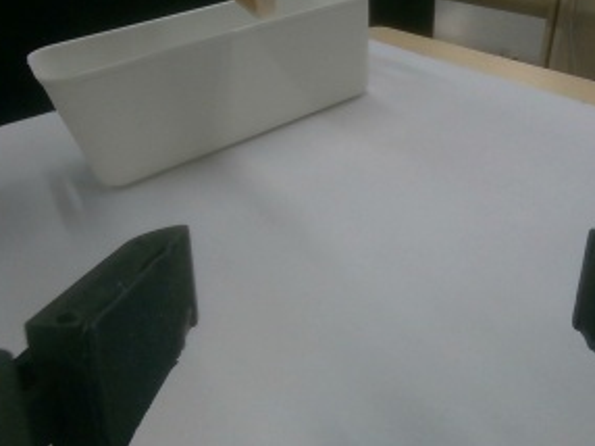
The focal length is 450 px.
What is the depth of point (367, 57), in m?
0.425
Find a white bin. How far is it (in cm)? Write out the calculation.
Location: (204, 69)
Opposite edges: (64, 120), (366, 2)
Span in the image = √((366 - 64)² + (120 - 2)²) = 324 px
Physical span ≈ 26.0 cm
Depth = focal length × physical span / span in the image = 450 × 26.0 / 324 = 36.1 cm
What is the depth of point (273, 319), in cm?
24.2
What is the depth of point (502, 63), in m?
0.530
